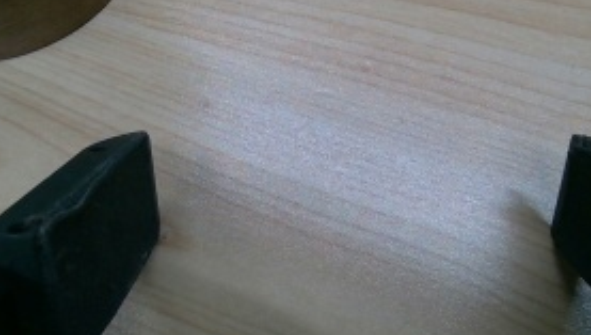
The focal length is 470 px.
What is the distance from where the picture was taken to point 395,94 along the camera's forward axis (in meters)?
0.113

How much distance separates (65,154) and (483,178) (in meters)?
0.097

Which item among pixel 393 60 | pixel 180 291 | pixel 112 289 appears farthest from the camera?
pixel 393 60

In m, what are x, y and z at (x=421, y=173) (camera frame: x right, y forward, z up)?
(0.029, 0.104, -0.001)

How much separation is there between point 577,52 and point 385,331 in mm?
87

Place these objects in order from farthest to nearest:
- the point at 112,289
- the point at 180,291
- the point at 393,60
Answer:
the point at 393,60, the point at 180,291, the point at 112,289

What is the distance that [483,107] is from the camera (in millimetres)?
110

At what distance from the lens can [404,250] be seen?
98mm

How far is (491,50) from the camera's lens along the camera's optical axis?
117 millimetres

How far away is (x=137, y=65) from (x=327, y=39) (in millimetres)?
50

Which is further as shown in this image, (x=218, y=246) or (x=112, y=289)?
(x=218, y=246)

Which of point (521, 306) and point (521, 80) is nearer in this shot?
point (521, 306)

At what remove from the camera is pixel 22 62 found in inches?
4.78

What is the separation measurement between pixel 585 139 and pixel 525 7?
0.059 m

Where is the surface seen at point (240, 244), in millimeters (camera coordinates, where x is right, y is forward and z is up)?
(-12, 100, -16)

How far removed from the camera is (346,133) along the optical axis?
0.109 meters

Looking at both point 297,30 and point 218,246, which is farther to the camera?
point 297,30

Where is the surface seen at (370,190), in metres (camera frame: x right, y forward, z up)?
(0.017, 0.103, -0.005)

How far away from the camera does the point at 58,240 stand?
6.2cm

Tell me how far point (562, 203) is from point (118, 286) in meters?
0.080

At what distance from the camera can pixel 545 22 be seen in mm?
120

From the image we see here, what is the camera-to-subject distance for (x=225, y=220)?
102 millimetres

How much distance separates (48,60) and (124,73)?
2.1 centimetres
